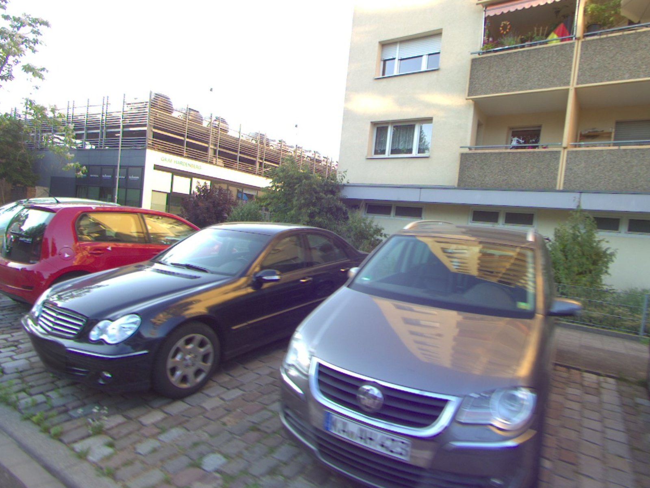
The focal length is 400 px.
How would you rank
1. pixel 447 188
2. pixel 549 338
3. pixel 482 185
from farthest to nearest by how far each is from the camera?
pixel 447 188 → pixel 482 185 → pixel 549 338

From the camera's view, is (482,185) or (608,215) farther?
(482,185)

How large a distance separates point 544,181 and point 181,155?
27948 millimetres

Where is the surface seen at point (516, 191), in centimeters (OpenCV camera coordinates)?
(527, -138, 1068)

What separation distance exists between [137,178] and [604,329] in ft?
101

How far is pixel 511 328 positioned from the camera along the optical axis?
8.07 ft

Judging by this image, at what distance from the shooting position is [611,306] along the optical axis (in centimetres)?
732

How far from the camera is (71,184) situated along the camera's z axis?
3569 cm

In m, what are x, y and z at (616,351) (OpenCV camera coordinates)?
(4.30, 1.52, 5.60)

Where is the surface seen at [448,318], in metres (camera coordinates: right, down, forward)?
(0.86, 0.49, 2.71)

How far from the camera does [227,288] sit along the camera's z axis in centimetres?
379

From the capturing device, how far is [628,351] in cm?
564

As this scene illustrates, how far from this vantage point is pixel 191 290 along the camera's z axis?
3704mm

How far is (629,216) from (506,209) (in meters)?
3.03

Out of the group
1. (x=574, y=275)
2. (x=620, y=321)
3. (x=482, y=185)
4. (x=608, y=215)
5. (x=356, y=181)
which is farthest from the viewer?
(x=356, y=181)

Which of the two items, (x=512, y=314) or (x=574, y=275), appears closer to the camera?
(x=512, y=314)

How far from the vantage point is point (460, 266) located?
357 centimetres

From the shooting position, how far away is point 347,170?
15068mm

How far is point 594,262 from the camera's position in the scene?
8503 millimetres

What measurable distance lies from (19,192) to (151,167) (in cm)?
1520

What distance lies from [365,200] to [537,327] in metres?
11.4

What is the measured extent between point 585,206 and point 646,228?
1.65m

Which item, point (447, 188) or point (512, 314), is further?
point (447, 188)
